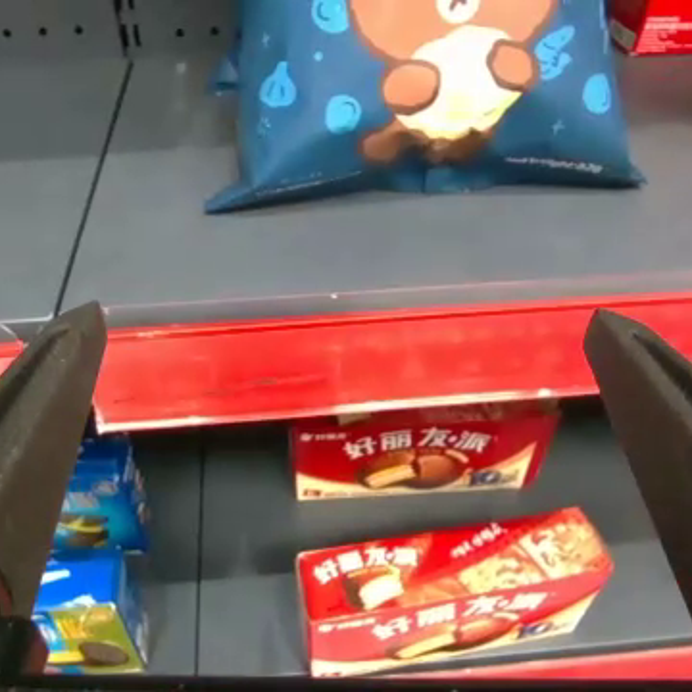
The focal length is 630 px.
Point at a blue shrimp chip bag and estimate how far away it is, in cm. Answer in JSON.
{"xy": [412, 95], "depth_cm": 28.0}
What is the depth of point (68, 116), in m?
0.39
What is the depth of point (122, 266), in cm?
27.3
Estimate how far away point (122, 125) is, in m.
0.38
